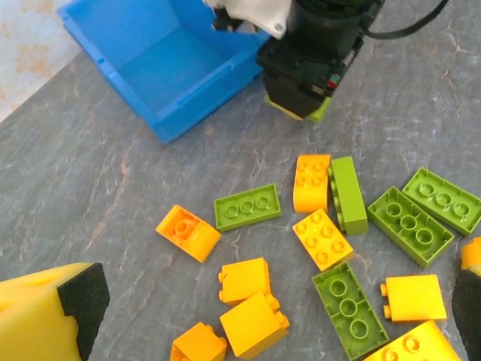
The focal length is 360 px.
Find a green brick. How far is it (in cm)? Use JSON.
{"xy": [360, 330], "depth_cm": 26.6}
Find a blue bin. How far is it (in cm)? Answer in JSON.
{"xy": [143, 25], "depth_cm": 54.4}
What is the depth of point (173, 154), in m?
0.429
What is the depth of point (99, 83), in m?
0.549
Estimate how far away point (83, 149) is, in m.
0.472
